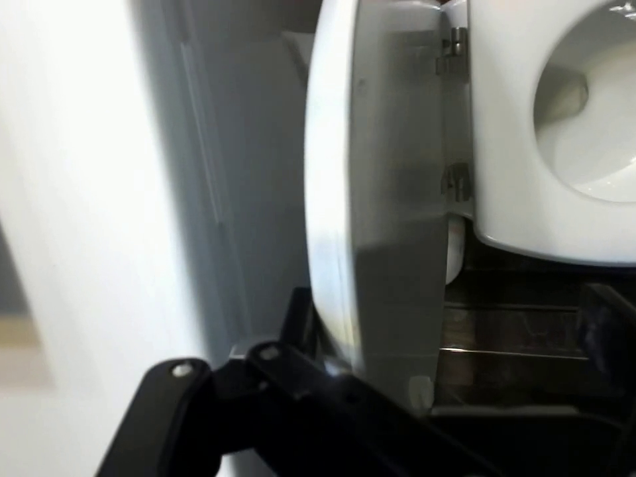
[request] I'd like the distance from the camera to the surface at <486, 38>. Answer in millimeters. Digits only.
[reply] 480
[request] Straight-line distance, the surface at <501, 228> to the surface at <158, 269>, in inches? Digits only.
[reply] 17.3
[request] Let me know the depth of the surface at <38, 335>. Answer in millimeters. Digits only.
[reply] 226
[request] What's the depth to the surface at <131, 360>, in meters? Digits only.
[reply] 0.212
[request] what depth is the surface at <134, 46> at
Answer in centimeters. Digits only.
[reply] 16.7
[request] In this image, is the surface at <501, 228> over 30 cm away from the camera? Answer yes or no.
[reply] yes
